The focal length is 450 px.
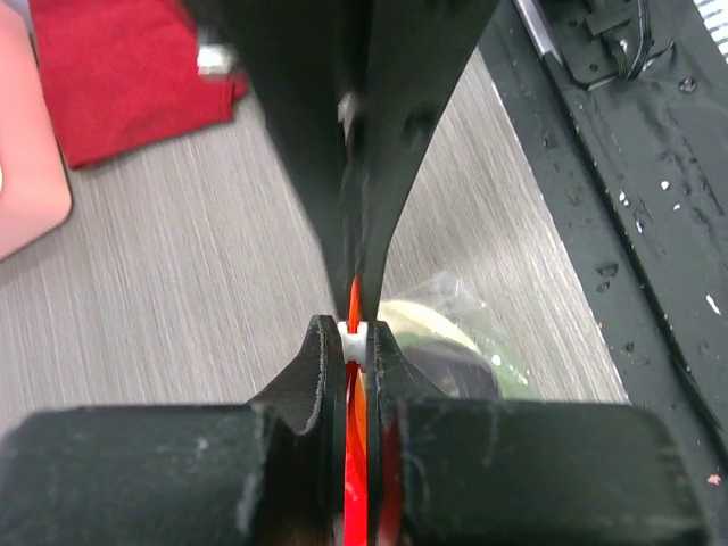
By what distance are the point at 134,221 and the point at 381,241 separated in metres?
0.408

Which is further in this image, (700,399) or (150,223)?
(150,223)

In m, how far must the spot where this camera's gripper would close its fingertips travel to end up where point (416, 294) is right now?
0.217

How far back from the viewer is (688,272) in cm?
30.8

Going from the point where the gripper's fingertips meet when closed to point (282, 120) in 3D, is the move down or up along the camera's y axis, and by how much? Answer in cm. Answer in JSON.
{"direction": "up", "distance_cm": 5.2}

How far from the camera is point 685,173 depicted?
0.315 meters

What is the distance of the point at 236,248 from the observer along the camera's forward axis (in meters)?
0.416

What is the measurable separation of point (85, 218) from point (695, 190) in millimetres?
558

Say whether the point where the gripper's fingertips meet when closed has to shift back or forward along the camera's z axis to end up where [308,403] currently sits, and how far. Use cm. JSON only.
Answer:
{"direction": "back", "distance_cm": 7.0}

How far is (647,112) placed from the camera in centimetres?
32.6

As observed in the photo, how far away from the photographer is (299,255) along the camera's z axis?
15.61 inches

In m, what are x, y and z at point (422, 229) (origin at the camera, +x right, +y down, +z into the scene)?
(0.047, -0.038, 0.367)

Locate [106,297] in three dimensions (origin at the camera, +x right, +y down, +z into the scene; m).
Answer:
(-0.266, 0.022, 0.455)

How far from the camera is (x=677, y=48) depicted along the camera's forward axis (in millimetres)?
324

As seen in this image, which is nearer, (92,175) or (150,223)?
(150,223)

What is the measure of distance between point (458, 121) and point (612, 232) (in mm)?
149

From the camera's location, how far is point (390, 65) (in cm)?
8.6

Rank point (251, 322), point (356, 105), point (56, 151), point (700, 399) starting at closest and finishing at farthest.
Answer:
point (356, 105) → point (700, 399) → point (251, 322) → point (56, 151)

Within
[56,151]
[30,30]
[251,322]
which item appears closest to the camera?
[251,322]

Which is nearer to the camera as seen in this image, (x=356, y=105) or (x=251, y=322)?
(x=356, y=105)

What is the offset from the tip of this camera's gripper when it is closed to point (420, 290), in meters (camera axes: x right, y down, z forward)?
(0.048, -0.006, 0.212)

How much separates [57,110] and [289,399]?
52.0 centimetres

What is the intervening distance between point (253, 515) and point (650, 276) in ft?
1.163

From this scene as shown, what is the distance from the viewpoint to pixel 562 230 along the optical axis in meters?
0.342

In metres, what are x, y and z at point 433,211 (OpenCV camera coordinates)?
(0.056, -0.053, 0.366)

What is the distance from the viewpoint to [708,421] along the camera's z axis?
0.987 feet

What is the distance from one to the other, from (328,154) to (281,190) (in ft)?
1.035
